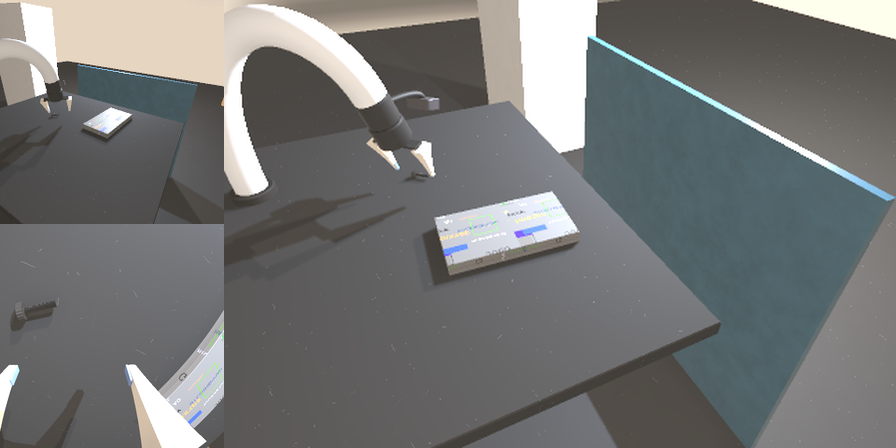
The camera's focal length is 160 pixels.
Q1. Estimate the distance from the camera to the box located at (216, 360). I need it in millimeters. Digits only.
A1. 214

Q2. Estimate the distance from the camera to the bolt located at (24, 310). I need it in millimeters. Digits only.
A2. 138

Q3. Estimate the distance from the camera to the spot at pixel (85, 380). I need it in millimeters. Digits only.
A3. 192

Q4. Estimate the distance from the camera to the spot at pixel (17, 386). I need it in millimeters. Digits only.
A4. 171

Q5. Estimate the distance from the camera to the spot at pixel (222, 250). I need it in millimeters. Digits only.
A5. 193

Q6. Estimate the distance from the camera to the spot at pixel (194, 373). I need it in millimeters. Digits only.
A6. 207

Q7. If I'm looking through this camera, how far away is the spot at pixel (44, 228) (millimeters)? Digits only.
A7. 130

